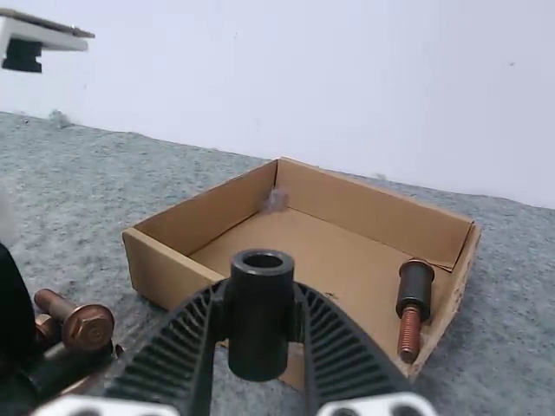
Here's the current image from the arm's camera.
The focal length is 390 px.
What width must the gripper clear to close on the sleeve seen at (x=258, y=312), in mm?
19
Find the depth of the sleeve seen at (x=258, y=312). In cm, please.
11.2
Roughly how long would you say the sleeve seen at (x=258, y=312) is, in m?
0.039
